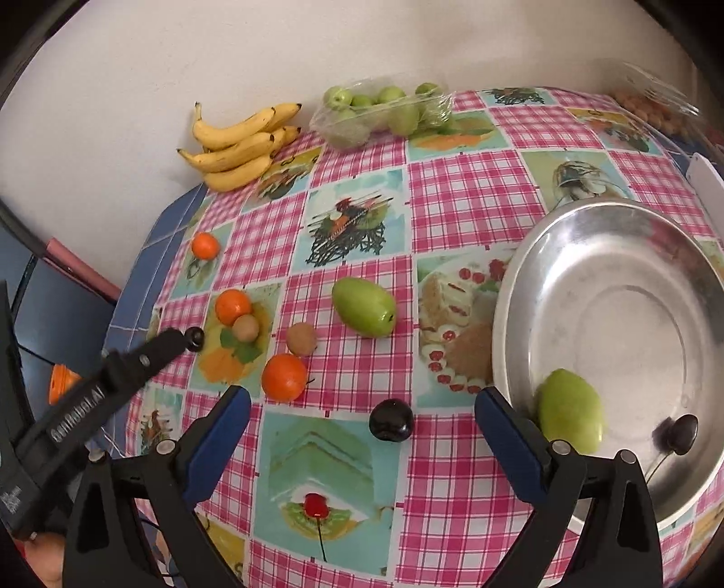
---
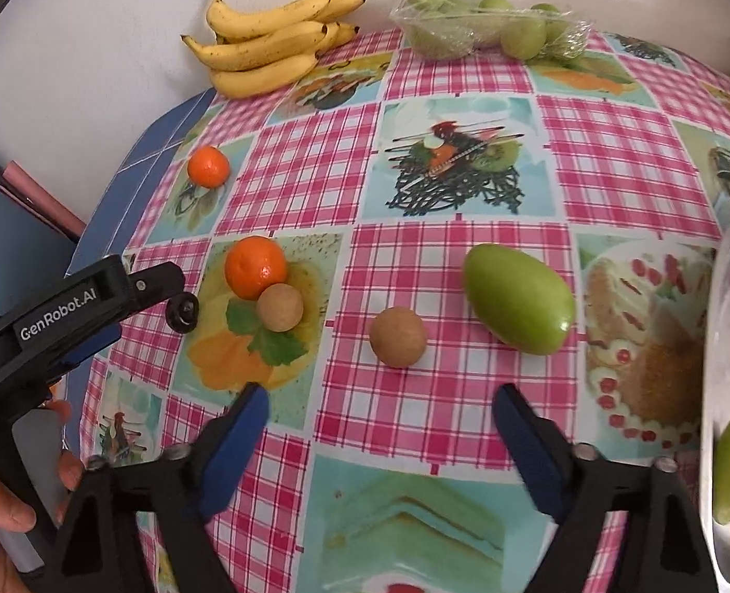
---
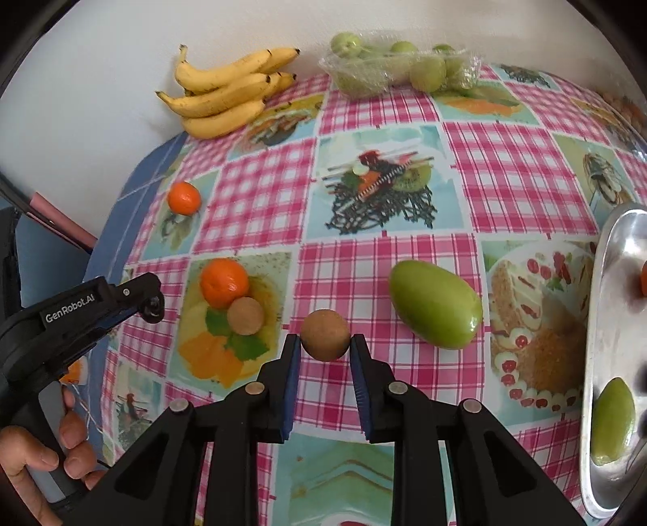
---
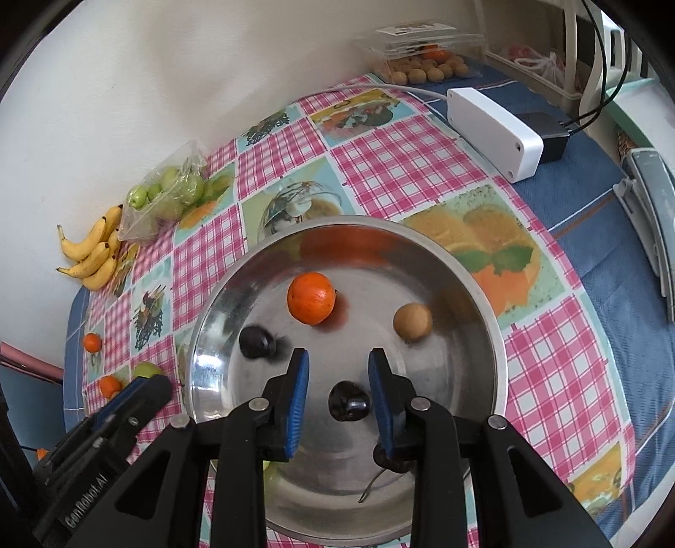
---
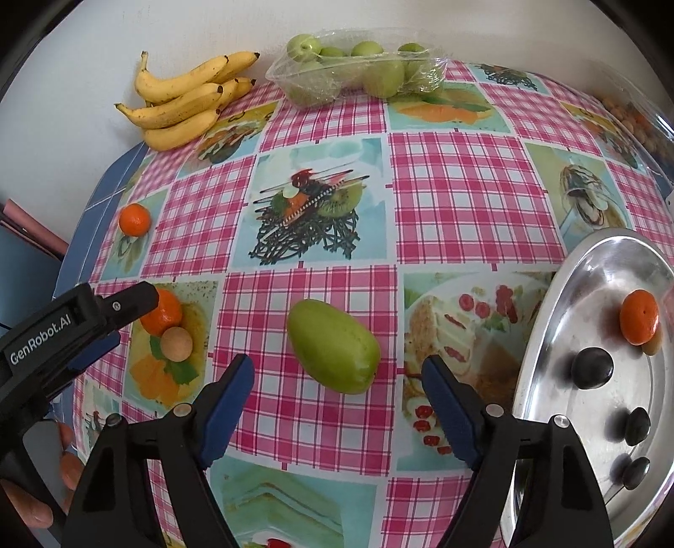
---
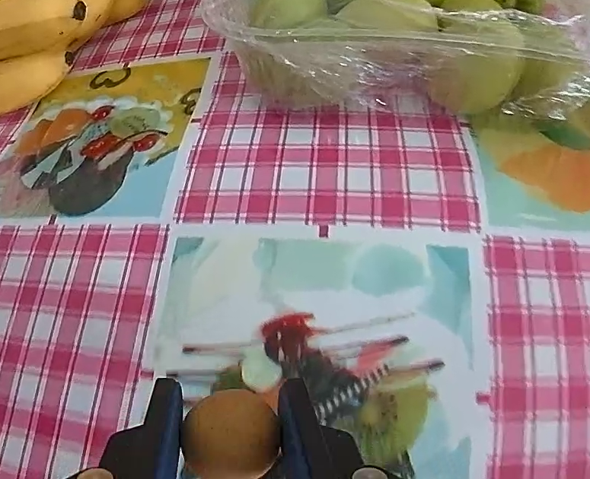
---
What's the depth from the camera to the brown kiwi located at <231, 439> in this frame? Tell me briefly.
10.4 centimetres.
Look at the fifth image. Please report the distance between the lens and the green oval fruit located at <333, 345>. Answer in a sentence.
That's 11.3 centimetres.
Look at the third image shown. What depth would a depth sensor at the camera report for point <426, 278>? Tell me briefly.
About 11.1 centimetres from the camera.
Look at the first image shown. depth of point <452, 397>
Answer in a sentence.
That's 16.4 centimetres.
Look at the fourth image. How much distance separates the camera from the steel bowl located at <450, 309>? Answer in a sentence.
The steel bowl located at <450, 309> sits about 15.4 centimetres away.
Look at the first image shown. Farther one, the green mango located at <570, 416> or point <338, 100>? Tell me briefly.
point <338, 100>
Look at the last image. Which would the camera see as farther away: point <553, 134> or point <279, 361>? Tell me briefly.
Point <553, 134>, by depth.
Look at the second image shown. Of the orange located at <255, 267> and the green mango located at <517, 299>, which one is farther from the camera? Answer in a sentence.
I think the orange.
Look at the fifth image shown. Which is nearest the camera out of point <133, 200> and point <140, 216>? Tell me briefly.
Should be point <140, 216>.
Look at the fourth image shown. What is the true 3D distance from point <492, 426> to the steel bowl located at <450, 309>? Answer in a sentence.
I'd say 10.1 centimetres.
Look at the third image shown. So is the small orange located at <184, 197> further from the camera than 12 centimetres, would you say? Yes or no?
yes
